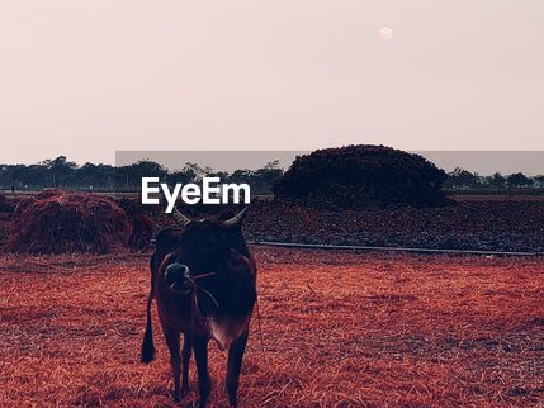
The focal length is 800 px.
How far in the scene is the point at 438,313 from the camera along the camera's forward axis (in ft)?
45.1

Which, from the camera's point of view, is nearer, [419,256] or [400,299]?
[400,299]

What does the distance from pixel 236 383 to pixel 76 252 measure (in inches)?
770

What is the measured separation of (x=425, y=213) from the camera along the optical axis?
39.9 meters

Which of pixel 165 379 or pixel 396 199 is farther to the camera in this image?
pixel 396 199

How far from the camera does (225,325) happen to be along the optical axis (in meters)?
7.28

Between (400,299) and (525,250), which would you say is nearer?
(400,299)

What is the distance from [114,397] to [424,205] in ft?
143

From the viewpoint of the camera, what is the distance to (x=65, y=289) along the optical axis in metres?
17.7

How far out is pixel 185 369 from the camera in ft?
26.4

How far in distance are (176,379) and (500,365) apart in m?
4.04

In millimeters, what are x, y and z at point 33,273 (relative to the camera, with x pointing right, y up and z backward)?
(-5937, -1747, -21036)

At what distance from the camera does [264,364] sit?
9.61 m

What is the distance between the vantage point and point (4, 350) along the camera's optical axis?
11171 millimetres

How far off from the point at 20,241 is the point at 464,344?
19414mm

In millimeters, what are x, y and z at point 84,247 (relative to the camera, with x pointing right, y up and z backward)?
(-5967, -1417, -26725)

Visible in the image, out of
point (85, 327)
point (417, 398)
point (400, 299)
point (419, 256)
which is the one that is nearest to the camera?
point (417, 398)

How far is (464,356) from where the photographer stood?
1017 cm

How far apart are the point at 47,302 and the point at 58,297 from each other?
705 millimetres

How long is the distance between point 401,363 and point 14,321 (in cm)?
700

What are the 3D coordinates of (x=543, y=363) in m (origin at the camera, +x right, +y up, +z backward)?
(3.37, -1.98, -9.62)

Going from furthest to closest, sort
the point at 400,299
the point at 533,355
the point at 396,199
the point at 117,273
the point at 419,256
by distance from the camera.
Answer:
the point at 396,199, the point at 419,256, the point at 117,273, the point at 400,299, the point at 533,355

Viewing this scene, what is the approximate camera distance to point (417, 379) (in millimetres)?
8789
